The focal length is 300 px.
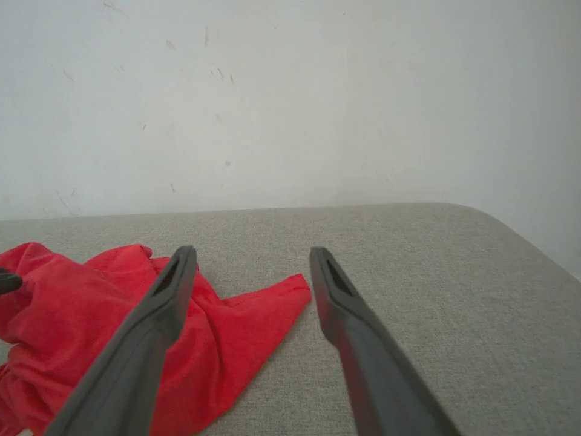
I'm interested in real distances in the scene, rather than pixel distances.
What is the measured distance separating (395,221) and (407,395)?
416mm

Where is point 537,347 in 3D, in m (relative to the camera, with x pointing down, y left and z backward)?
(0.108, -0.204, -0.264)

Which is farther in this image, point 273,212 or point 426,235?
point 273,212

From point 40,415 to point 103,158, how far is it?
0.549 metres

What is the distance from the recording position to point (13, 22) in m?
0.440

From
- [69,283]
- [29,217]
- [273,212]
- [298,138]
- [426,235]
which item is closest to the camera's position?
[69,283]

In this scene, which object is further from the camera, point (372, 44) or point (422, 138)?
point (422, 138)

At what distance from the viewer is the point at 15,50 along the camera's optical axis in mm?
461

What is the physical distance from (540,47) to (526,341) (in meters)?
0.504

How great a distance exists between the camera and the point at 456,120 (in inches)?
22.53

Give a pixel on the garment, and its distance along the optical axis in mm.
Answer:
(69, 303), 162 mm

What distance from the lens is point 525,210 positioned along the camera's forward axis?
2.213ft

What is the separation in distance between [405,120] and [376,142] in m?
0.061

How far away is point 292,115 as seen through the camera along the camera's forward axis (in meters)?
0.550

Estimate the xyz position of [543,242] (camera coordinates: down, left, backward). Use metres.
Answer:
(0.055, -0.562, -0.719)

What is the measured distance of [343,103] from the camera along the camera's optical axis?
54.4cm

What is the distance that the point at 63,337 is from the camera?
15.5 cm

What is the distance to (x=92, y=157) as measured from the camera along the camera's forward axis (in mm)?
567
